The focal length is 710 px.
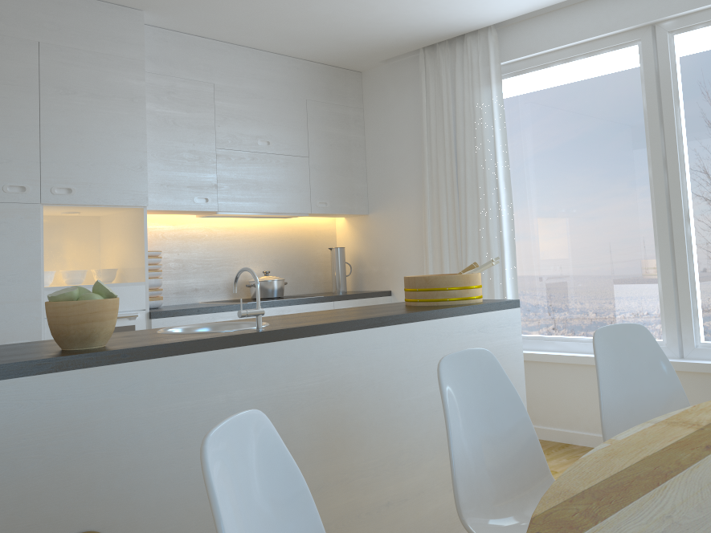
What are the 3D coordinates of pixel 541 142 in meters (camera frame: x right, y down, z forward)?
(1.22, -0.81, 4.59)

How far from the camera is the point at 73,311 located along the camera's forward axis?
2.04 meters

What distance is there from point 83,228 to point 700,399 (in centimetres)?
370

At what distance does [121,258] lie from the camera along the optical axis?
427 cm

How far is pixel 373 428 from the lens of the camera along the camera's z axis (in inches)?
108

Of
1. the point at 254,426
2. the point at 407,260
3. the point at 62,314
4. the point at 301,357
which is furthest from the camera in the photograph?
the point at 407,260

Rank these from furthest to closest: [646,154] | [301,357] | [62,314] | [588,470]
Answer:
1. [646,154]
2. [301,357]
3. [62,314]
4. [588,470]

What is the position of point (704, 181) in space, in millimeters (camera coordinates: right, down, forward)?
(1929, -472, 3880)

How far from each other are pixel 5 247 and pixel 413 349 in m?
2.10

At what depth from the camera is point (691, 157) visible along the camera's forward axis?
392cm

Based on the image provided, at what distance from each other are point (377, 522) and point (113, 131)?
2.53 metres

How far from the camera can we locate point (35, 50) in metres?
3.64

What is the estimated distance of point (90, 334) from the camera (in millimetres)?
2064

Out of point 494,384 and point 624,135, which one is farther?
point 624,135

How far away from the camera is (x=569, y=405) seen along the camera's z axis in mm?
4443

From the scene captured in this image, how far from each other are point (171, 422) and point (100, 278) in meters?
2.26

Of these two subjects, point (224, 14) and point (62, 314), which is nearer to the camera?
point (62, 314)

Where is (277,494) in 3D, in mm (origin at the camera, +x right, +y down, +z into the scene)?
(-142, 415, 1346)

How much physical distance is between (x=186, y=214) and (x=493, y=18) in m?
2.40

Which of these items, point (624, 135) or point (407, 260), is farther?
point (407, 260)

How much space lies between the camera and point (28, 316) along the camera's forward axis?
361cm

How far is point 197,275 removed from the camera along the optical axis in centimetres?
497

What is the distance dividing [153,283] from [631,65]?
3178 millimetres
